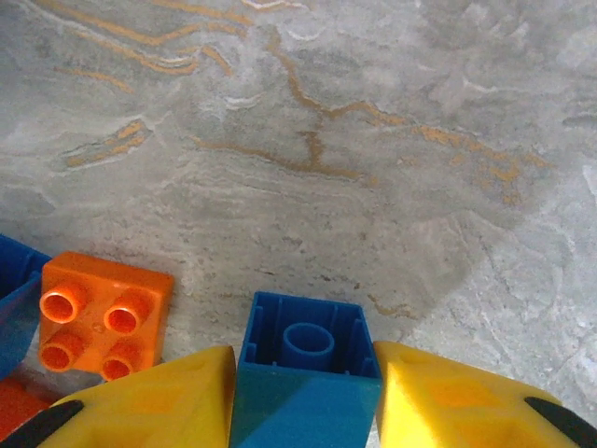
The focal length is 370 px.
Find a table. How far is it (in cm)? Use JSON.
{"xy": [326, 122], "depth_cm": 9.1}
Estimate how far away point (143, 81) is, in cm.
8.7
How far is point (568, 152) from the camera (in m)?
0.093
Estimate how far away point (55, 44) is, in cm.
8.5
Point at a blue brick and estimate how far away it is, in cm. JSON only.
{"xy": [281, 402], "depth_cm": 8.0}
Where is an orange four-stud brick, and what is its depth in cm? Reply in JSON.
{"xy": [98, 318], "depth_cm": 9.8}
